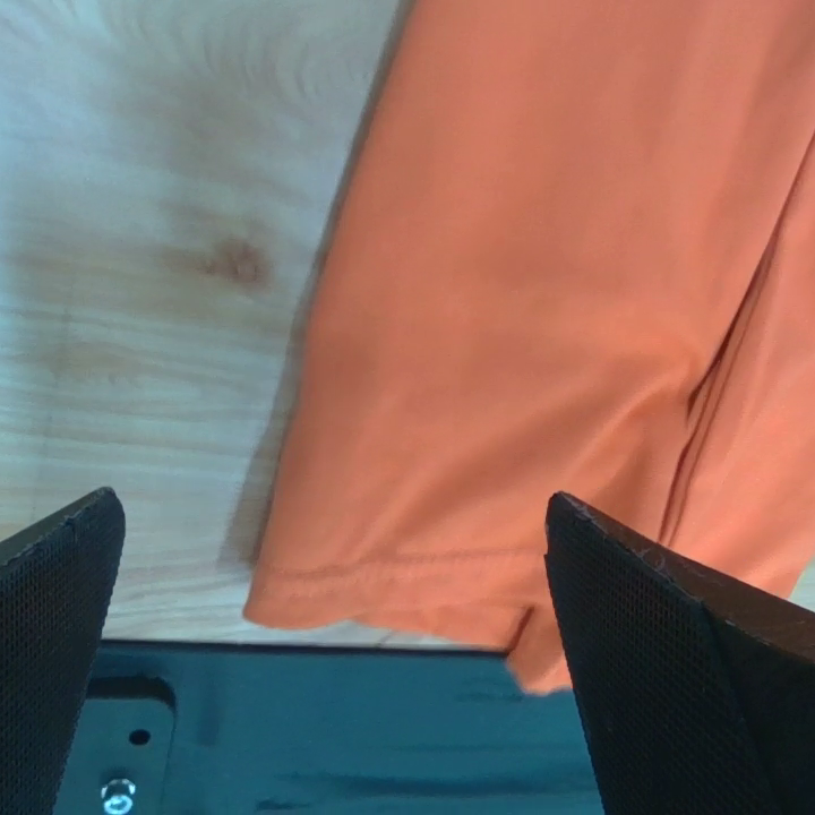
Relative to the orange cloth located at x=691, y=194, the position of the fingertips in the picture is lower.
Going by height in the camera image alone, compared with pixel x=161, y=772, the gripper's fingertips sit higher.
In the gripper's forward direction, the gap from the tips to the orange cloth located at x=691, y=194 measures 10 centimeters.
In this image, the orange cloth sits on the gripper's right.
